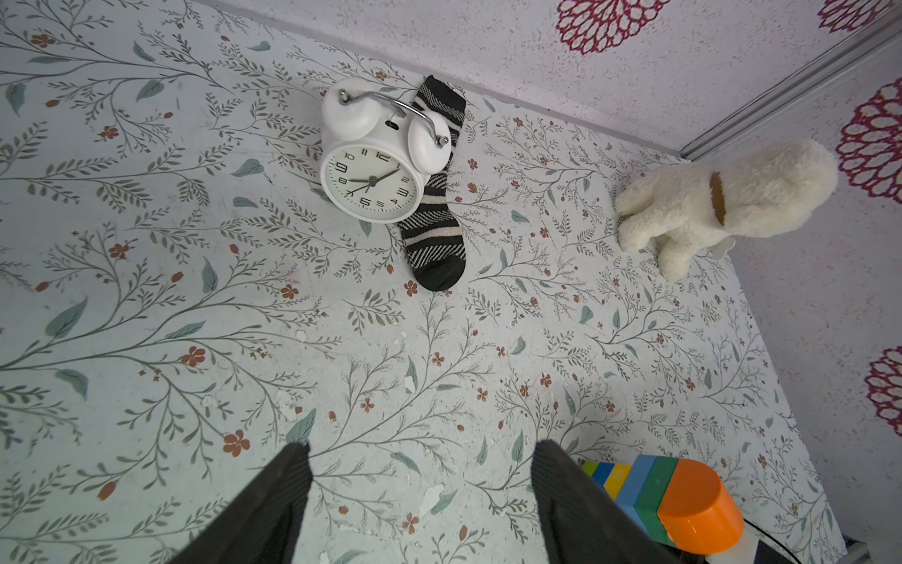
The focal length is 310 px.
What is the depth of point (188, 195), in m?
0.30
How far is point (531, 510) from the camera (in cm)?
32.7
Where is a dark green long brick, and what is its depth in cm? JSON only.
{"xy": [665, 465], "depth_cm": 29.9}
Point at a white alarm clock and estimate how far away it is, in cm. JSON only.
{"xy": [386, 144], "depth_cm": 26.7}
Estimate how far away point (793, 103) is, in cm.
61.5
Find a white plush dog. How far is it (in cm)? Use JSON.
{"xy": [690, 202], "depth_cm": 46.7}
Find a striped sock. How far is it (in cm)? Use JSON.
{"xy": [430, 230], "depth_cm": 37.6}
